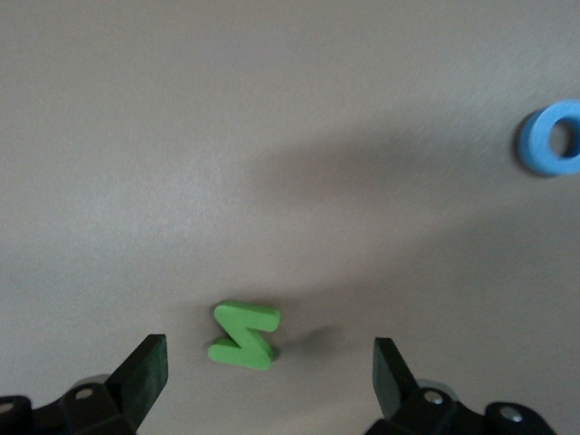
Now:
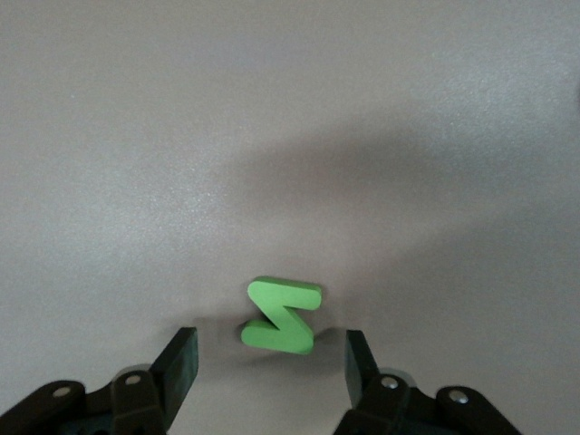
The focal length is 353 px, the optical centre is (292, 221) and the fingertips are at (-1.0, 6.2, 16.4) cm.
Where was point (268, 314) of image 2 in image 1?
[232, 334]
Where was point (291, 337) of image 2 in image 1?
[251, 355]
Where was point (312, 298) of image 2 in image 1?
[270, 322]
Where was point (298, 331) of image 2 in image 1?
[258, 349]
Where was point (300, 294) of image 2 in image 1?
[260, 318]
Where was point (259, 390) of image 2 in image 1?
[224, 399]
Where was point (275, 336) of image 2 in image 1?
[237, 353]
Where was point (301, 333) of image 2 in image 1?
[260, 352]
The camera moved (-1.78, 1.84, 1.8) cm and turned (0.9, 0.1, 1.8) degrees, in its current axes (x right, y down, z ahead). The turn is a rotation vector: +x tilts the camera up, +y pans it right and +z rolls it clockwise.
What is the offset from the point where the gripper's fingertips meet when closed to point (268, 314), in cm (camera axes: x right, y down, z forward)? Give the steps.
Match in image 1: (232, 334)
Lens distortion: small
Corrected for the turn = (232, 334) rotated by (-0.9, -0.1, -1.8) degrees = (235, 342)
Disparity in x = 235 - 268 = -33 px
Pixels from centre = 235 - 292 = -57 px
Depth = (focal length * move right - pixels from centre * move ahead) / disparity = (353 * (-1.78) - (-57) * 1.8) / (-33) = (-628.34 - (-102.6)) / (-33) = -525.74 / (-33) = 15.9 cm
Right of the camera = (x - centre x) * depth / focal length = (268 - 292) * 15.9 / 353 = -1.1 cm
Down from the camera = (y - centre y) * depth / focal length = (314 - 221) * 15.9 / 353 = 4.2 cm
Offset = (right, down, depth) - fingertips = (-1.1, 4.2, 15.9) - (-1.0, 6.2, 16.4) = (-0.1, -2.0, -0.5) cm
If I closed now, would that point be between the fingertips? no
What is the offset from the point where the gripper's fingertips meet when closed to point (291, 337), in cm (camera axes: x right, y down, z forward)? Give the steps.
Match in image 1: (251, 355)
Lens distortion: small
Corrected for the turn = (251, 355) rotated by (-0.9, -0.1, -1.8) degrees = (254, 363)
Disparity in x = 254 - 291 = -37 px
Pixels from centre = 254 - 292 = -38 px
Depth = (focal length * move right - pixels from centre * move ahead) / disparity = (353 * (-1.78) - (-38) * 1.8) / (-37) = (-628.34 - (-68.4)) / (-37) = -559.94 / (-37) = 15.1 cm
Right of the camera = (x - centre x) * depth / focal length = (291 - 292) * 15.1 / 353 = 0.0 cm
Down from the camera = (y - centre y) * depth / focal length = (337 - 221) * 15.1 / 353 = 5.0 cm
Offset = (right, down, depth) - fingertips = (0.0, 5.0, 15.1) - (-1.0, 6.2, 16.4) = (1.0, -1.2, -1.3) cm
If I closed now, would that point be between the fingertips? maybe
